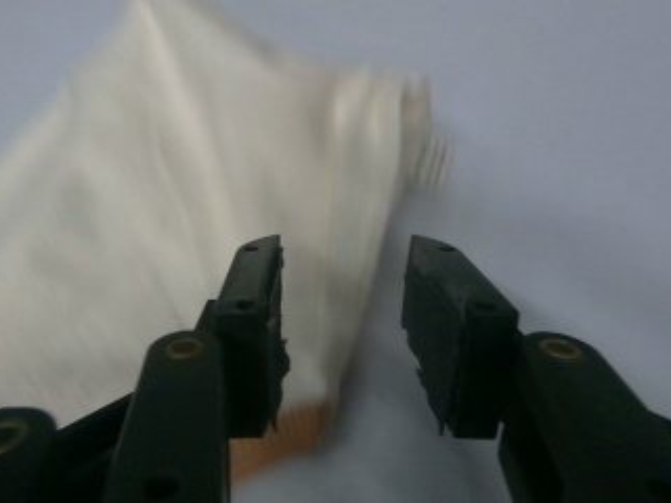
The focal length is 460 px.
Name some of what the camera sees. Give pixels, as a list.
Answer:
- cloth (149, 239)

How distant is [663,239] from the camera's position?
13.8 centimetres

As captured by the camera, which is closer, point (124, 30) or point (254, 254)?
point (254, 254)

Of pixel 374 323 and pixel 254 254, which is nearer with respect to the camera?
pixel 254 254

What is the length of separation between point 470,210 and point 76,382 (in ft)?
0.408

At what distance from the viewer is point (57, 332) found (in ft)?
0.428

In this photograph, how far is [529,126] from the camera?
0.502 feet

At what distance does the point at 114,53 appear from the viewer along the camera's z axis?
0.555 feet

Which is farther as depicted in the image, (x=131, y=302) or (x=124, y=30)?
(x=124, y=30)

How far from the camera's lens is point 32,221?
143 mm

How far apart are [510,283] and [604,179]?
0.047 meters

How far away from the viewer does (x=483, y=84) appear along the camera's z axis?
0.159 metres

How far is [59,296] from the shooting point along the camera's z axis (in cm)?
13.5

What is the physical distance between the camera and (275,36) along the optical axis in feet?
0.554

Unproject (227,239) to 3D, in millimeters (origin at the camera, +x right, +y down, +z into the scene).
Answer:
(-32, -3, 130)

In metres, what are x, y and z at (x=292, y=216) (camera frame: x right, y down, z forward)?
(-0.012, -0.009, 0.124)

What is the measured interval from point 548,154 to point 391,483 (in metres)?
0.109

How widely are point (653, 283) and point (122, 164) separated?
166 millimetres
